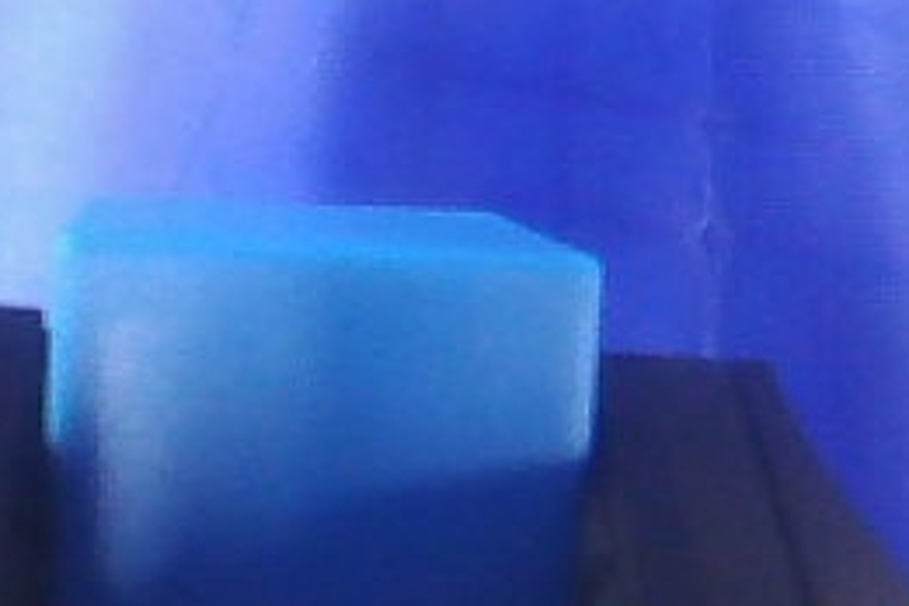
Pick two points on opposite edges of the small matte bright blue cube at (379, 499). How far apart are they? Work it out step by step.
Real size ≈ 2.9 cm
Endpoints: (61, 490), (572, 505)
Size in pixels = √((572 − 61)² + (505 − 490)²) = 511 px
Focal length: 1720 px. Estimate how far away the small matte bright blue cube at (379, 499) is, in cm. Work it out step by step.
Depth = focal length × real size / size in pixels = 1720 × 2.9 / 511 = 9.8 cm
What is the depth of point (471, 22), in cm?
36.3
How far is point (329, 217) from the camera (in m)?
0.104
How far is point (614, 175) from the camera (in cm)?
35.3
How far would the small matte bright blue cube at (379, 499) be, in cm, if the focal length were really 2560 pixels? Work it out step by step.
Depth = focal length × real size / size in pixels = 2560 × 2.9 / 511 = 14.5 cm
